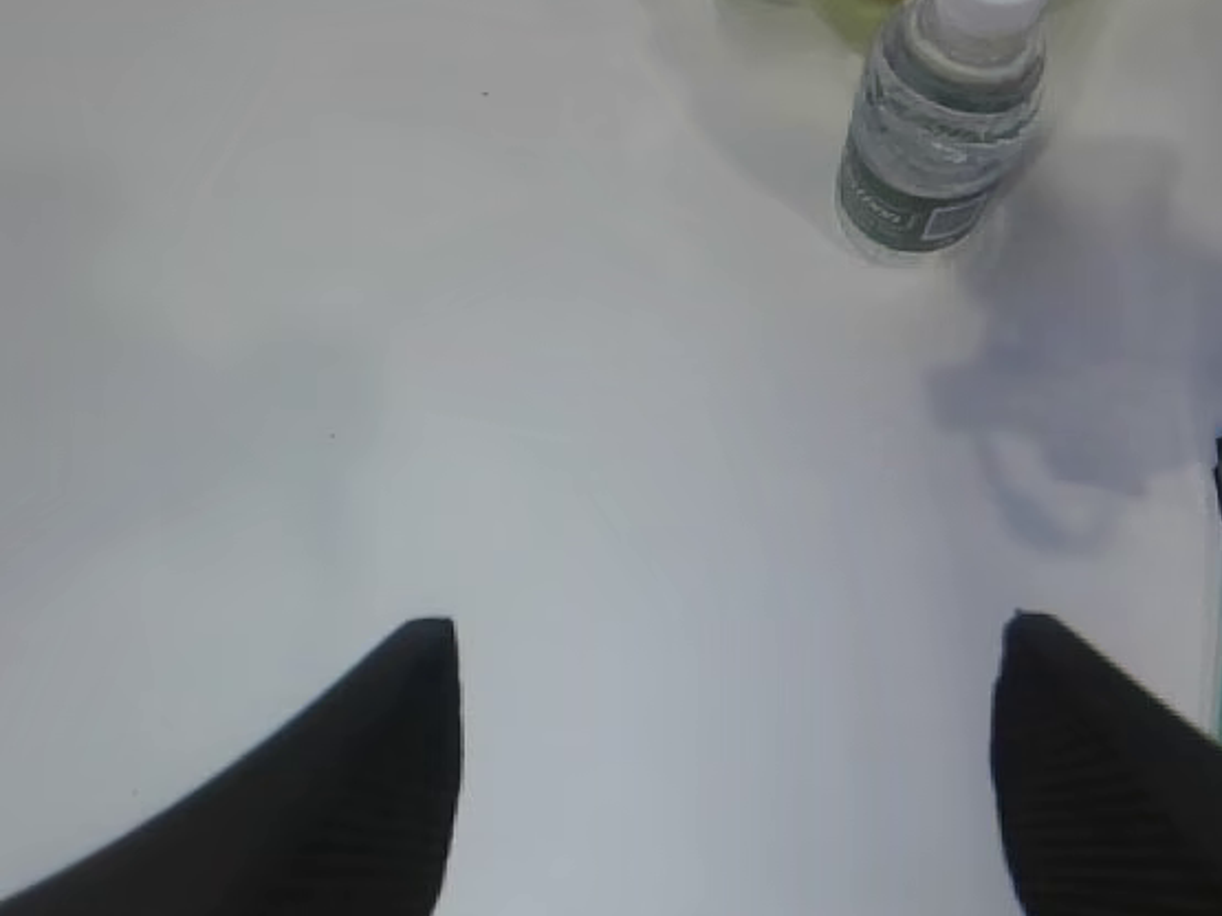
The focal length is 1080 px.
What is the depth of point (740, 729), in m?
0.420
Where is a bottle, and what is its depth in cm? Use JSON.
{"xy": [941, 126], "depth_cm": 34.1}
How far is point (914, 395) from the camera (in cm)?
44.6
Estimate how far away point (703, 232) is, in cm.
46.4
